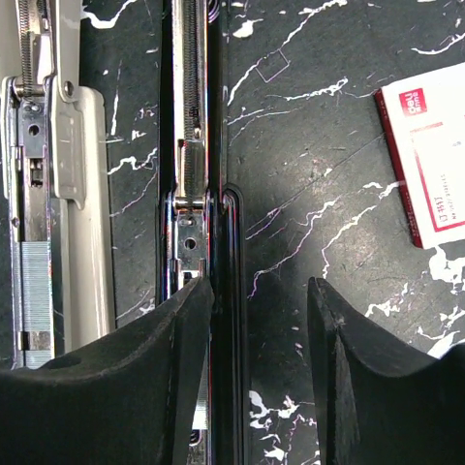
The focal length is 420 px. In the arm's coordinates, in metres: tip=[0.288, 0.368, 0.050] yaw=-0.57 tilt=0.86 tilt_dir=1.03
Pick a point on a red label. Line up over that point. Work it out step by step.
Red label: pixel (413, 102)
Spot straight below the gripper: (262, 276)
Error right in the image ≈ 0.062 m
Error up in the image ≈ 0.070 m
Image right, in the arm's axes = (cos(yaw), sin(yaw)) = (cos(-0.57), sin(-0.57)) = (0.842, -0.540)
Image up, in the arm's axes = (-sin(yaw), cos(yaw)) = (0.540, 0.842)
Move = error right × image right + error up × image up = 0.062 × (0.842, -0.540) + 0.070 × (0.540, 0.842) = (0.090, 0.025) m
Target = tip + move = (0.288, 0.368) + (0.090, 0.025) = (0.378, 0.393) m
Distance to move = √(0.090² + 0.025²) = 0.093 m
Already lined up (within 0.02 m)? 0.093 ≥ 0.02, so no
